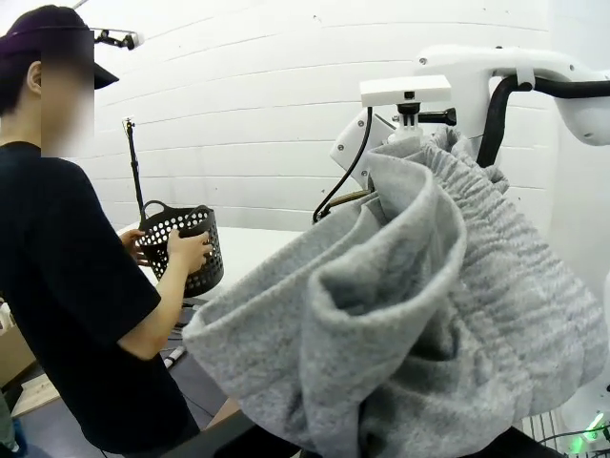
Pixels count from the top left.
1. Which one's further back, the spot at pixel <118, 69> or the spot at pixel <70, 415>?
The farther one is the spot at pixel <118, 69>.
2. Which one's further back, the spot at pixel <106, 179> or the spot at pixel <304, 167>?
The farther one is the spot at pixel <106, 179>.
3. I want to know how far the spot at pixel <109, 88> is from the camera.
Somewhere near 2.13 m.
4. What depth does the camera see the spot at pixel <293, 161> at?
About 1.89 m from the camera.
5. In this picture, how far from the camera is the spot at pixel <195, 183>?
About 2.15 m from the camera.
